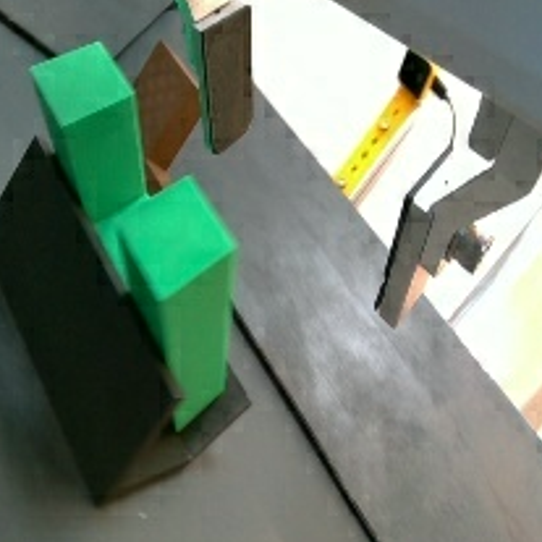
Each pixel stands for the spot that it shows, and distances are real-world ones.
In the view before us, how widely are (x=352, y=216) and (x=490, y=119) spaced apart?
1.349 ft

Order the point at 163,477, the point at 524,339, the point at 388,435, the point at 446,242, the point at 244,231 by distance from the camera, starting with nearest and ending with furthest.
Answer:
the point at 446,242
the point at 163,477
the point at 388,435
the point at 244,231
the point at 524,339

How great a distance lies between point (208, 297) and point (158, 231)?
25 mm

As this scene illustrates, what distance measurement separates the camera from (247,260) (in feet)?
1.421

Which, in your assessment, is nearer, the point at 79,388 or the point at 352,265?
the point at 79,388

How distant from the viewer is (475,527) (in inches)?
13.70

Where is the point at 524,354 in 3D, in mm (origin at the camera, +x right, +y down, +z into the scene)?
(1349, 334, 2128)

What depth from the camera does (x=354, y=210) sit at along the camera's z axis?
1.641 feet

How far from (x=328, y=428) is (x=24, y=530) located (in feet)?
0.890

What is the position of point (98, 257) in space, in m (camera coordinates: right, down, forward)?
(-0.070, -0.004, 0.168)

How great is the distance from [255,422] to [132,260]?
190 millimetres

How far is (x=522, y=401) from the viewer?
208.8cm

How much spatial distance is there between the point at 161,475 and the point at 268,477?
0.099m

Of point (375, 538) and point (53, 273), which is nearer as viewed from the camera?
point (53, 273)

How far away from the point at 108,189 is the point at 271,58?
139.6 cm

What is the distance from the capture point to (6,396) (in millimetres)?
156

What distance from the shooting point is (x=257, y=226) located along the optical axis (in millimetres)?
458

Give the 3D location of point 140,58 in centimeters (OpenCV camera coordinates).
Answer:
(-17.4, -21.2, 55.4)

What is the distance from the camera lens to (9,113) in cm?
30.3

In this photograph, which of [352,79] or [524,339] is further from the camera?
[524,339]

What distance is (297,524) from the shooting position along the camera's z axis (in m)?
0.260

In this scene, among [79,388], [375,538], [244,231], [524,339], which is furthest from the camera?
[524,339]

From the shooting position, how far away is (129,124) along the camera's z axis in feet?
0.577
